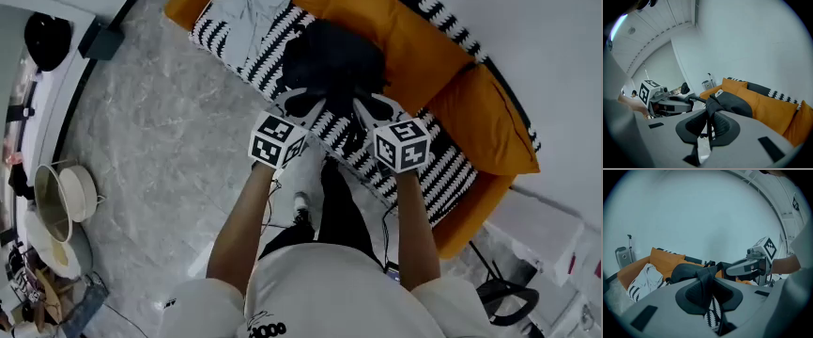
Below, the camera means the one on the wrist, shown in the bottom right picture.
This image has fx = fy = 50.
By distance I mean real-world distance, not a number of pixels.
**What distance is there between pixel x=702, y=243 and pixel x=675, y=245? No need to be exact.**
Looks like 406 millimeters.

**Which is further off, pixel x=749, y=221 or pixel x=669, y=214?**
Pixel x=749, y=221 is the more distant one.

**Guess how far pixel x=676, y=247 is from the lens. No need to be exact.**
Roughly 678 millimeters from the viewpoint.

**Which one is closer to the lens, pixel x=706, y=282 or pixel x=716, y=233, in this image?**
Pixel x=706, y=282 is nearer.

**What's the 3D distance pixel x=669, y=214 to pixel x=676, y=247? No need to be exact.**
Best guess: 552 millimeters.

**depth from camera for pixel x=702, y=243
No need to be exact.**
Somewhere near 696 millimeters.

